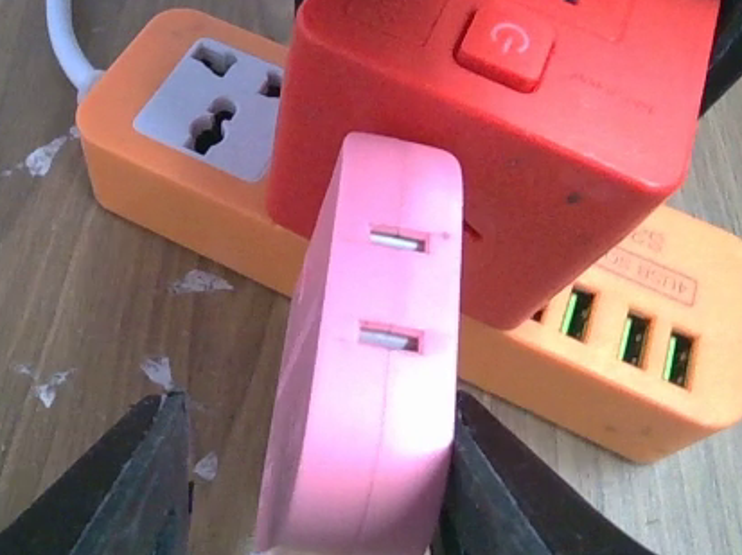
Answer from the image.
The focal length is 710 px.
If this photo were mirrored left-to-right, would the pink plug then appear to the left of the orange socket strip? no
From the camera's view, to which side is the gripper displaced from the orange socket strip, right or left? left
